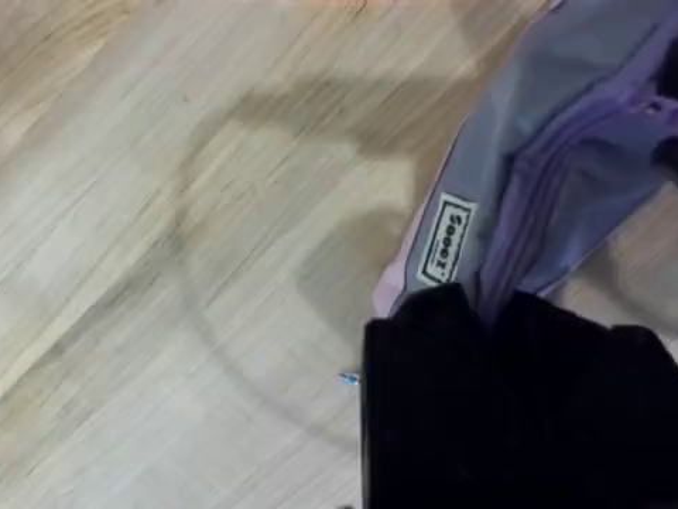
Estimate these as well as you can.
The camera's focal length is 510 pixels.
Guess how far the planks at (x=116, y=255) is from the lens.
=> 29.7 cm
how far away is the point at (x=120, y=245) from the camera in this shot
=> 29.5 cm
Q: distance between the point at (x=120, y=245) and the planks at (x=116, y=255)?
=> 0.6 cm
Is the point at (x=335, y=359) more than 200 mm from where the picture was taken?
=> yes
